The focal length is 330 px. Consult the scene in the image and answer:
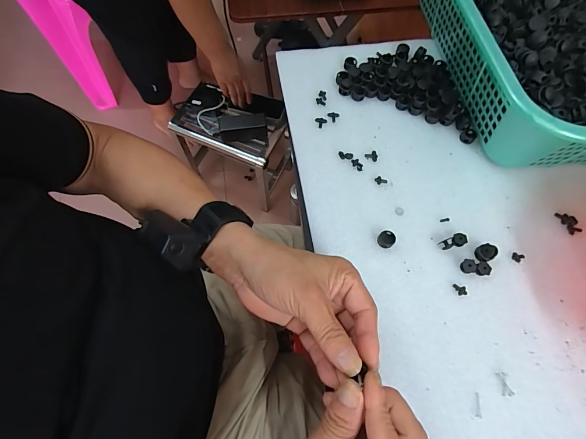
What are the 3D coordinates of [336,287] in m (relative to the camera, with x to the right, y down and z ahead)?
(0.036, 0.056, 0.265)

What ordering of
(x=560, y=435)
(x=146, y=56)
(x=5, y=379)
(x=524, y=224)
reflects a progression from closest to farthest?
(x=5, y=379), (x=560, y=435), (x=524, y=224), (x=146, y=56)

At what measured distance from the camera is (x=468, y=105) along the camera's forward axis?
401mm

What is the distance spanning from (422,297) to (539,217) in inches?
6.67

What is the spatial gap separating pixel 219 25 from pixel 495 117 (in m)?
0.697

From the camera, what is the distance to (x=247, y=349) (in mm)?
408

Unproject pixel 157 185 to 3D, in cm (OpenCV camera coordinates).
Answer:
(-13.5, -3.4, 32.5)

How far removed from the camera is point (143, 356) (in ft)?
1.040

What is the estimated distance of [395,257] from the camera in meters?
0.337

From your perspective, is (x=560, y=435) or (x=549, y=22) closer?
(x=560, y=435)

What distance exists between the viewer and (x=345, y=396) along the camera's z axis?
0.219 metres

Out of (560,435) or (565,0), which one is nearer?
(560,435)

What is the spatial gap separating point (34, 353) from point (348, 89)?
0.408m

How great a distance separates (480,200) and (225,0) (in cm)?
90.0

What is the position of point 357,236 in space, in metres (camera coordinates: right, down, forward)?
(0.068, 0.018, 0.347)

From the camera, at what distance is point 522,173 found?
0.388 m

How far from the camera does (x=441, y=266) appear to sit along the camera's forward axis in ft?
1.099

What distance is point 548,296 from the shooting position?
32.5 cm

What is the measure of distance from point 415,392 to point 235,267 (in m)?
0.192

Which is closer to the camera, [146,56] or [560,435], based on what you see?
[560,435]

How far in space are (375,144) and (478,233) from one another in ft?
0.495

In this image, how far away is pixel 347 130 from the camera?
40.3cm

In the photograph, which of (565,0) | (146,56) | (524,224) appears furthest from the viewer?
(146,56)
